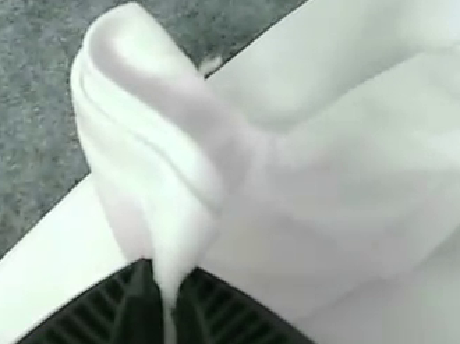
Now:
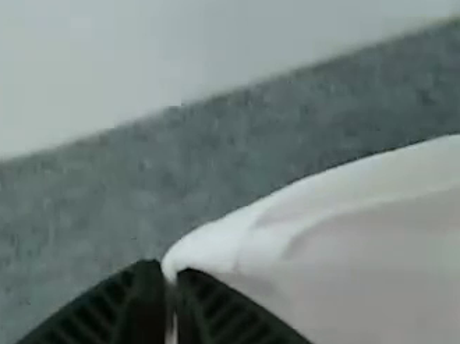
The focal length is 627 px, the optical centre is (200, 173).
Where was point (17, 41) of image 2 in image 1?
out of view
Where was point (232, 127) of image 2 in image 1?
out of view
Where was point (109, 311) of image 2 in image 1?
on the gripper
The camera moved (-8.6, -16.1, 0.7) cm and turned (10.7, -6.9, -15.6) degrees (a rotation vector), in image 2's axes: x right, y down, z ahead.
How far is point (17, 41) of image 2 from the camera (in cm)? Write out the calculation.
Match in image 1: out of view, so can't triangulate
Depth ≈ 28.8 cm
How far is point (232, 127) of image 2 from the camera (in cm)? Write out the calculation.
Match in image 1: out of view, so can't triangulate
Depth ≈ 33.5 cm
